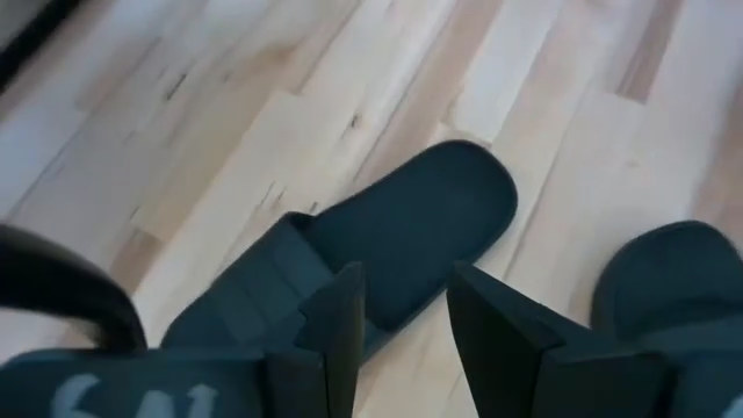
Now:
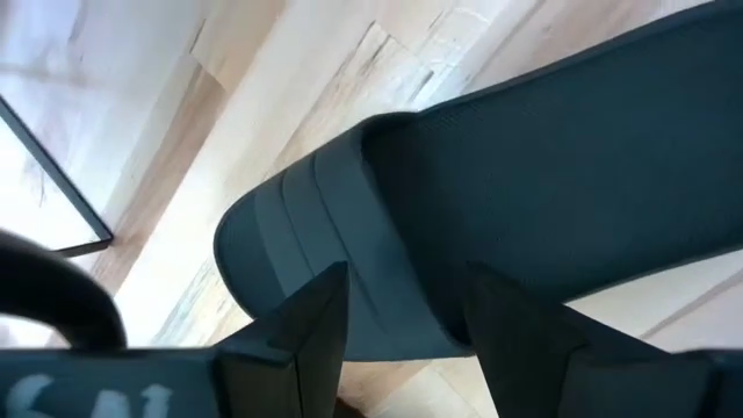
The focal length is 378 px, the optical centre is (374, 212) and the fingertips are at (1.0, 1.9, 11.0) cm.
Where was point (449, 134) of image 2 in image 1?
[337, 221]
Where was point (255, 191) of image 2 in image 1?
[209, 290]
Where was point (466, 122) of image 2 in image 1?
[344, 214]
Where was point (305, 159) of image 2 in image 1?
[255, 246]
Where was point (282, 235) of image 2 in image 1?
[241, 305]
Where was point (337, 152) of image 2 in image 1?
[283, 233]
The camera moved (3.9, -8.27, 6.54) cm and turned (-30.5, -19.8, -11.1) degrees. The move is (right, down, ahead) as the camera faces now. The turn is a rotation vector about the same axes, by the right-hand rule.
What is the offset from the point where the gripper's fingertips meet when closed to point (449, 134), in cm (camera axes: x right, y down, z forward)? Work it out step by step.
In image 1: (337, 221)
Lens distortion: small
With the camera's turn undone = (337, 221) rotated by (30.5, 19.8, 11.1) degrees = (498, 3)
Shift in y = 3 - 134 = -131 px
Pixels from centre = 3 - 212 = -209 px
Depth = (focal length * move down - pixels from centre * move ahead) / shift = (378 * (-8.27) - (-209) * 6.54) / (-131) = (-3126.06 - (-1366.86)) / (-131) = -1759.2 / (-131) = 13.4 cm
Right of the camera = (x - centre x) * depth / focal length = (449 - 374) * 13.4 / 378 = 2.7 cm
Down from the camera = (y - centre y) * depth / focal length = (134 - 212) * 13.4 / 378 = -2.8 cm
From the fingertips = (right, down, depth) - fingertips = (2.7, -2.8, 13.4) - (1.0, 1.9, 11.0) = (1.7, -4.7, 2.4) cm
Is that point where the fingertips would close? no
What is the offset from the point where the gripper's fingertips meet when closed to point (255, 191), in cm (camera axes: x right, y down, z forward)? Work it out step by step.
In image 1: (209, 290)
Lens distortion: small
With the camera's turn undone = (209, 290) rotated by (30.5, 19.8, 11.1) degrees = (355, 64)
Shift in y = 64 - 191 = -127 px
Pixels from centre = 64 - 212 = -148 px
Depth = (focal length * move down - pixels from centre * move ahead) / shift = (378 * (-8.27) - (-148) * 6.54) / (-127) = (-3126.06 - (-967.92)) / (-127) = -2158.14 / (-127) = 17.0 cm
Right of the camera = (x - centre x) * depth / focal length = (255 - 374) * 17.0 / 378 = -5.4 cm
Down from the camera = (y - centre y) * depth / focal length = (191 - 212) * 17.0 / 378 = -0.9 cm
From the fingertips = (right, down, depth) - fingertips = (-5.4, -0.9, 17.0) - (1.0, 1.9, 11.0) = (-6.4, -2.8, 6.0) cm
Is that point where the fingertips would close? no
